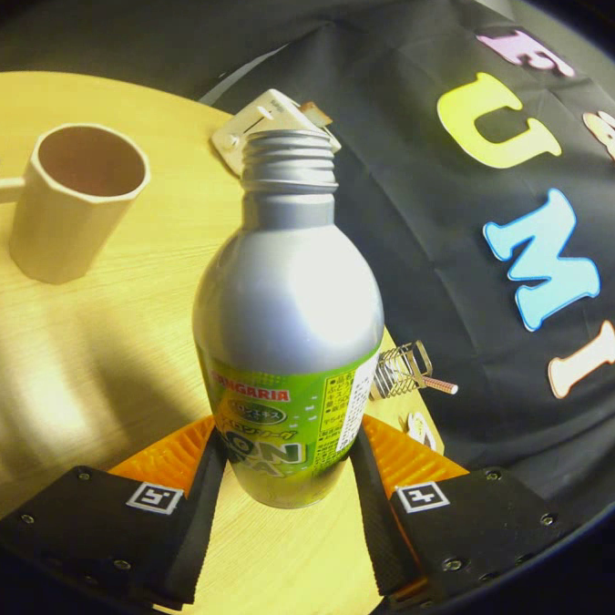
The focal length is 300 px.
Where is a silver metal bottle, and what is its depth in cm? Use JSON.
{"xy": [287, 308], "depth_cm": 7.4}
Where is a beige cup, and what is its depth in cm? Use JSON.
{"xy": [81, 182], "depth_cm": 20.1}
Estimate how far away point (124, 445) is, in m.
0.17
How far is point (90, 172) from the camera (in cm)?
19.7
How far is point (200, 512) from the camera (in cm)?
6.9
